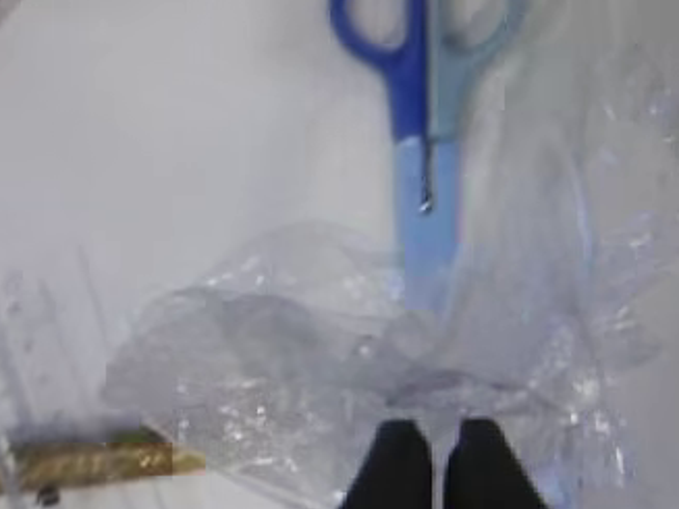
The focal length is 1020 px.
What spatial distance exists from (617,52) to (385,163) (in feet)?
0.24

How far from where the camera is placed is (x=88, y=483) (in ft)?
0.96

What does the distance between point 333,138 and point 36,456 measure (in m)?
0.12

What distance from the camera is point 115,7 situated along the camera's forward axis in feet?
0.96

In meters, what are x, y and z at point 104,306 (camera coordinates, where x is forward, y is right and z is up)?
(0.298, -0.066, -0.015)

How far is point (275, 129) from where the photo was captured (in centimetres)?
29.3

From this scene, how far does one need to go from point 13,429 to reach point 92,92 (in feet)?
0.32

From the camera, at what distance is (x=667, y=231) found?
0.29m

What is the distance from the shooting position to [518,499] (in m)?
0.10

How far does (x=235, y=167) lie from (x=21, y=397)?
0.289 ft

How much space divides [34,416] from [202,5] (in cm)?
12.5

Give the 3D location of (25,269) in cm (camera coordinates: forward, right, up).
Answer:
(29.9, -8.8, -0.4)

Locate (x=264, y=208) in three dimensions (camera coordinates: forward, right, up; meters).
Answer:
(0.294, -0.021, 0.013)

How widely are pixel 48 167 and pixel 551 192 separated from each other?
0.14 metres

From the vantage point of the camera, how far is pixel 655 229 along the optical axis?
0.940 ft

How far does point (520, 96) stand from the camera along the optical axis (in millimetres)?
288

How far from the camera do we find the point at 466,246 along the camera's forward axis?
29.1cm

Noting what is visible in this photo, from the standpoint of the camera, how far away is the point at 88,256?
298 millimetres
